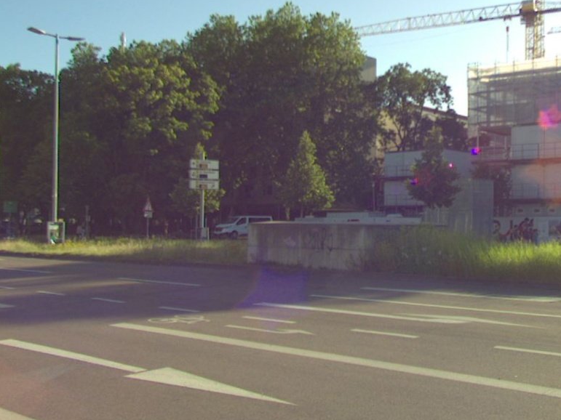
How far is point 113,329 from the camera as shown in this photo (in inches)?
385

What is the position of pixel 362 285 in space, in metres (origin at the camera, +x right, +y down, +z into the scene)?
(1.70, 1.50, 14.74)

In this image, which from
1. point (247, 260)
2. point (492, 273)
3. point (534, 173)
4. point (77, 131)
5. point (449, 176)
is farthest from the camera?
point (77, 131)

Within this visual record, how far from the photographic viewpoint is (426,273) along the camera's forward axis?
15.1m

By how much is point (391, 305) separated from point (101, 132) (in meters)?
55.2

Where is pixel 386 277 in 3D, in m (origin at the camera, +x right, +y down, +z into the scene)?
(2.30, 1.42, 15.48)

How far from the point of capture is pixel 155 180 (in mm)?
67874

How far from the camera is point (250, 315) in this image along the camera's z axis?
1087 cm

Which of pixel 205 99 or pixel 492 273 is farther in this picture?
pixel 205 99

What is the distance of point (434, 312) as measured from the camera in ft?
34.6

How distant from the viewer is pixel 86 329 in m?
10.0

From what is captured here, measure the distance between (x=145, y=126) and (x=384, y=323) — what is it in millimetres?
52890

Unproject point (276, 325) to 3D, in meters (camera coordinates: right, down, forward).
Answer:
(-0.03, 1.50, 9.76)

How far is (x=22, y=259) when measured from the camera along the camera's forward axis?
26.7 m

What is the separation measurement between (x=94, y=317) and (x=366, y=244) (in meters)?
7.04

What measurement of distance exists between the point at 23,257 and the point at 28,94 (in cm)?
5612

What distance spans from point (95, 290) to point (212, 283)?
243cm

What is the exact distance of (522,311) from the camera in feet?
34.3

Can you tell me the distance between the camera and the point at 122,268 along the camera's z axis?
21.2m

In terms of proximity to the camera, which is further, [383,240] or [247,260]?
[247,260]

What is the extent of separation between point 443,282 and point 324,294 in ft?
9.06

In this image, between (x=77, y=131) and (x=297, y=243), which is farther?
(x=77, y=131)

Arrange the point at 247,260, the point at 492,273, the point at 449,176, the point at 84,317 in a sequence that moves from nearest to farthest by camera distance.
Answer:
1. the point at 84,317
2. the point at 492,273
3. the point at 247,260
4. the point at 449,176
